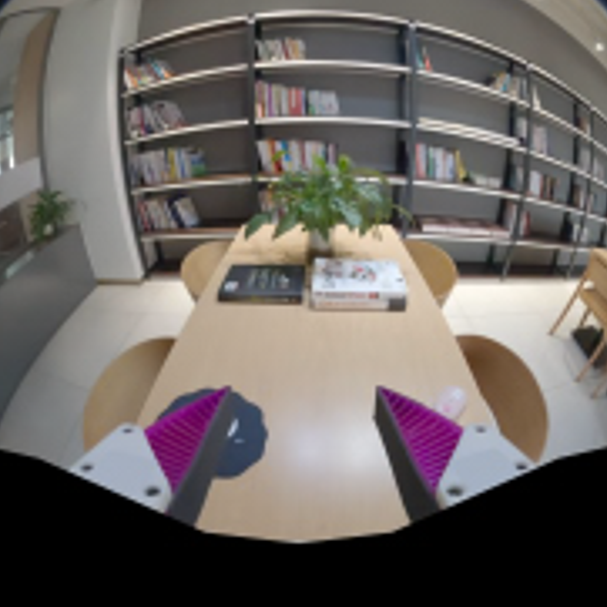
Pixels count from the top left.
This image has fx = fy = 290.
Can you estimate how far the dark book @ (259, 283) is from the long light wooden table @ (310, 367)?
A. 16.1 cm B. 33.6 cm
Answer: B. 33.6 cm
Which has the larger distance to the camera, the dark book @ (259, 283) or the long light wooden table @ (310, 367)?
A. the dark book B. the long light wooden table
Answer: A. the dark book
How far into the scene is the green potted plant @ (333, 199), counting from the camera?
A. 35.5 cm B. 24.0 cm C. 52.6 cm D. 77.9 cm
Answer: D. 77.9 cm
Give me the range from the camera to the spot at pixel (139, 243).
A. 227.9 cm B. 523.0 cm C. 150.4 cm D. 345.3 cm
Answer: A. 227.9 cm
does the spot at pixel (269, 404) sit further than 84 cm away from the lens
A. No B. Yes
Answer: A. No
